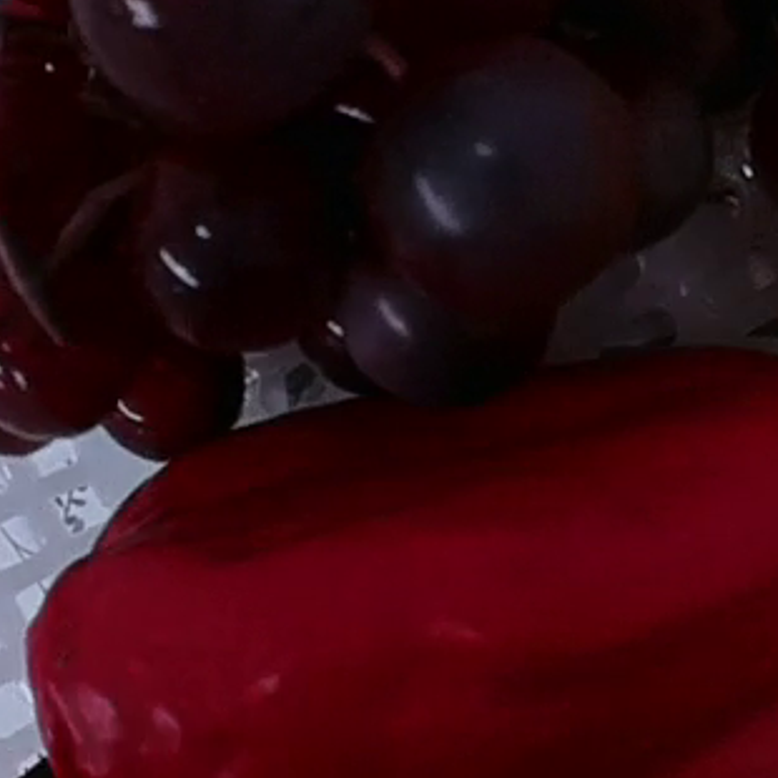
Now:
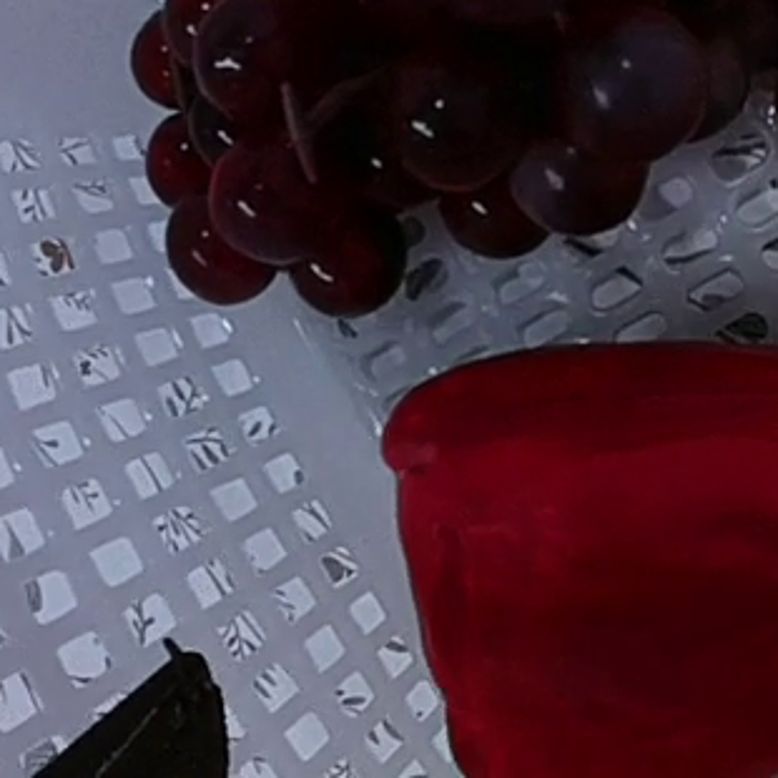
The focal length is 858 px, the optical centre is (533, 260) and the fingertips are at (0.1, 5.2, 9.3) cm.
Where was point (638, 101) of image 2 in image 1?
[505, 206]
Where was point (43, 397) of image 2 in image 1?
out of view
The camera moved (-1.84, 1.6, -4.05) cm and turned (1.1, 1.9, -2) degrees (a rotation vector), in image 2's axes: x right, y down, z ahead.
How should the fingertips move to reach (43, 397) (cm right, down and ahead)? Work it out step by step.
In image 1: out of view, so can't triangulate
Depth by eye ~ 11.7 cm
Right of the camera ~ -7.6 cm
Down from the camera ~ 2.1 cm
Offset = (right, down, depth) - fingertips = (-7.6, 2.1, 11.7) - (0.1, 5.2, 9.3) = (-7.7, -3.1, 2.4) cm
If I closed now, would that point be between the fingertips? no
